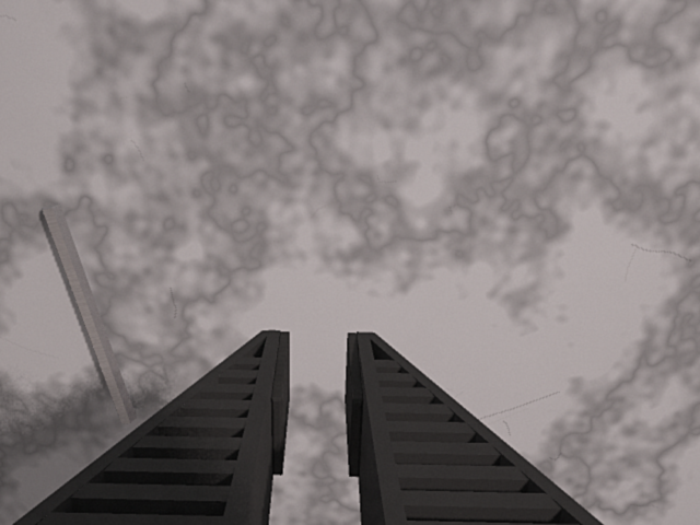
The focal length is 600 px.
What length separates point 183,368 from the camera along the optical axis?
199 mm

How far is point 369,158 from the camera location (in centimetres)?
17.7

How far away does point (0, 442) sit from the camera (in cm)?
20.6

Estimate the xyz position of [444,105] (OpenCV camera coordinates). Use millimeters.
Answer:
(27, -45, 173)

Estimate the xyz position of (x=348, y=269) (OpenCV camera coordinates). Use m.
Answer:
(-0.001, 0.002, 0.189)

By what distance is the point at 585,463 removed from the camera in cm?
22.0

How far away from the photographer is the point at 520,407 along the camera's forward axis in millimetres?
211

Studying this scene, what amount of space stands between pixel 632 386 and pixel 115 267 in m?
0.176

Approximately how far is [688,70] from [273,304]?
0.452 feet

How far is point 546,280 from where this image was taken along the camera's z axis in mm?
194

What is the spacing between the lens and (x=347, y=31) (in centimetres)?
16.4

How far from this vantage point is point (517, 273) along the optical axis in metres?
0.192

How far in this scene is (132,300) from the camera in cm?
18.9

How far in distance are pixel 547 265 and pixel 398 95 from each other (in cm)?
7.1

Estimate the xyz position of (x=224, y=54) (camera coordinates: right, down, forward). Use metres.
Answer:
(-0.035, -0.058, 0.164)
